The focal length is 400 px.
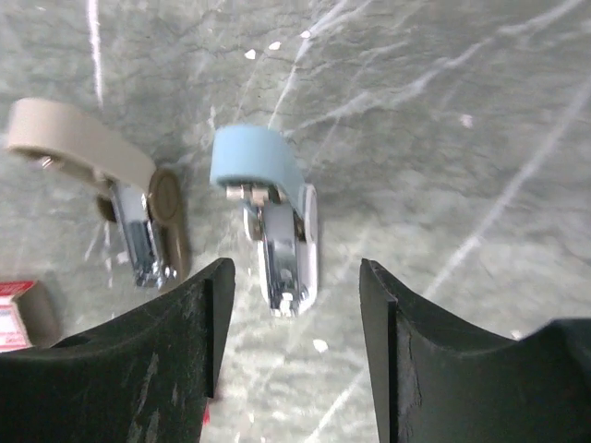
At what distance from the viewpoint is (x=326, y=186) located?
0.18 m

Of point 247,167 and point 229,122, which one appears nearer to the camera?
point 247,167

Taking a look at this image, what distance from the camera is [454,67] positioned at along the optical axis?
0.512ft

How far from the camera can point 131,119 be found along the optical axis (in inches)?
7.32

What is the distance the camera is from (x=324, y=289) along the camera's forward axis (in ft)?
0.66

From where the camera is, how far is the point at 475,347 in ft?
0.22

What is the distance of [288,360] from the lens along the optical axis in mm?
218

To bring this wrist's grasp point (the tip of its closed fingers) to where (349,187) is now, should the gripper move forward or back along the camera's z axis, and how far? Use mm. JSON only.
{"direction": "forward", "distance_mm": 30}

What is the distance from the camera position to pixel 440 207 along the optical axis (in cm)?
17.6

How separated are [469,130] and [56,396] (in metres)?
0.16

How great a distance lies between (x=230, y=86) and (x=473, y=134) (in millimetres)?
105

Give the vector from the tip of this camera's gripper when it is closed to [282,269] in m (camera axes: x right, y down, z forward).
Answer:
(-0.006, 0.003, 0.030)

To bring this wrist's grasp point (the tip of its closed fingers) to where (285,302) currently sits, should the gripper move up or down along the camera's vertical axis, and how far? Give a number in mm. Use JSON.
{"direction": "down", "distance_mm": 20}

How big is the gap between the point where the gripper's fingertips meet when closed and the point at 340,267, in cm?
5.0

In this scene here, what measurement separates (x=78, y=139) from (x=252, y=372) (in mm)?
154

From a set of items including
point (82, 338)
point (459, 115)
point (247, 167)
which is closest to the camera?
point (82, 338)

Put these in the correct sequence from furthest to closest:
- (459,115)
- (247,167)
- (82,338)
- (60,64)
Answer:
(60,64)
(459,115)
(247,167)
(82,338)

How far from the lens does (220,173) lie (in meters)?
0.11

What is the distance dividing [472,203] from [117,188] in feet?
0.51

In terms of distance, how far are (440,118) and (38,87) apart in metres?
0.18

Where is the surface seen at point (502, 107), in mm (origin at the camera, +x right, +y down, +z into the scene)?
(84, -46, 158)

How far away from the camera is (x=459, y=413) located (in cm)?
5.7

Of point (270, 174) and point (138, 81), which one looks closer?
point (270, 174)

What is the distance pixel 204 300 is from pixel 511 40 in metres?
0.15

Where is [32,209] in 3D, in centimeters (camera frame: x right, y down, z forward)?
(-13.6, -0.6, 21.2)

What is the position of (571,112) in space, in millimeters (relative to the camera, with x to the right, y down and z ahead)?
(110, -44, 154)

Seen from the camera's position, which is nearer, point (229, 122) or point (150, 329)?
point (150, 329)
